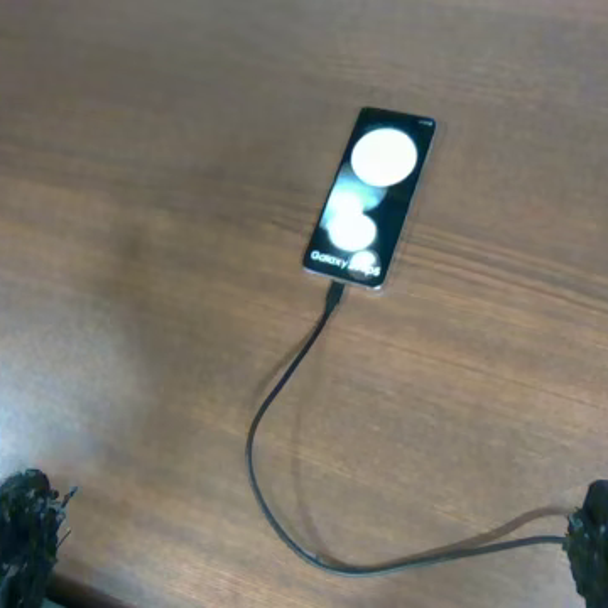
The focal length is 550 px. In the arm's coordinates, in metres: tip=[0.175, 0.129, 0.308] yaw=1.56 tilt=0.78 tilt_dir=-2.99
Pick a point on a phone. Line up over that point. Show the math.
Phone: at (369, 200)
Spot straight below the gripper: (394, 498)
Offset right in the image ≈ -0.013 m
Offset up in the image ≈ 0.241 m
Image right, in the arm's axes = (cos(yaw), sin(yaw)) = (cos(1.56), sin(1.56)) = (0.011, 1.000)
Image up, in the arm's axes = (-sin(yaw), cos(yaw)) = (-1.000, 0.011)
Move = offset right * image right + offset up * image up = -0.013 * (0.011, 1.000) + 0.241 * (-1.000, 0.011) = (-0.241, -0.010) m
Goal = tip + move = (0.175, 0.129) + (-0.241, -0.010) = (-0.066, 0.119) m
Distance to move = sqrt((-0.241)^2 + (-0.010)^2) = 0.241 m
Lined up to begin with (within 0.02 m)? 0.241 >= 0.02, so no
